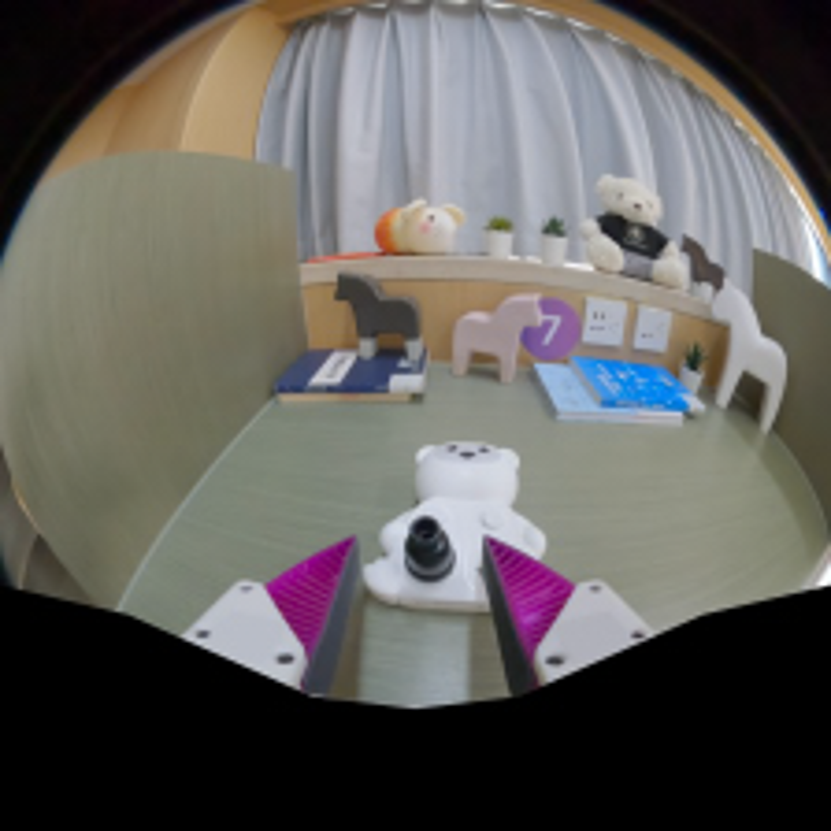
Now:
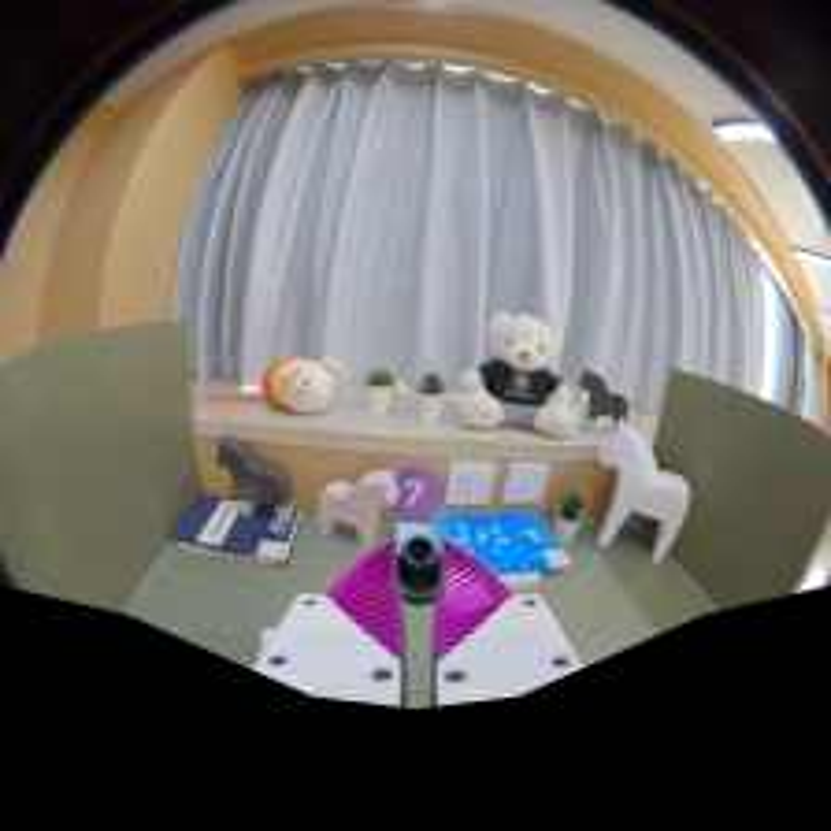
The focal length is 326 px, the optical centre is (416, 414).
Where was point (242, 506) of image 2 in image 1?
[362, 348]
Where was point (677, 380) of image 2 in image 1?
[761, 260]
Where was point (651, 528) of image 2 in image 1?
[754, 398]
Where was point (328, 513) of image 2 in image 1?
[465, 345]
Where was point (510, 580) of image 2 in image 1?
[659, 417]
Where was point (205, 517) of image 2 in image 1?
[317, 365]
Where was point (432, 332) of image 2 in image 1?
[534, 200]
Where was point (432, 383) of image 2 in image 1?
[555, 226]
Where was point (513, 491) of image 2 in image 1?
[643, 335]
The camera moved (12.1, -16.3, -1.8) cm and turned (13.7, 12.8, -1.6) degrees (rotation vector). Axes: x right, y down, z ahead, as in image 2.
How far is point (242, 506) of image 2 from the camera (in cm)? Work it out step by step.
Same point in image 1: (362, 348)
Lens distortion: too large to triangulate
Depth ≈ 53.7 cm
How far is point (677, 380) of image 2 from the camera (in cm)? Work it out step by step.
Same point in image 1: (761, 260)
Lens distortion: too large to triangulate
Depth ≈ 55.3 cm
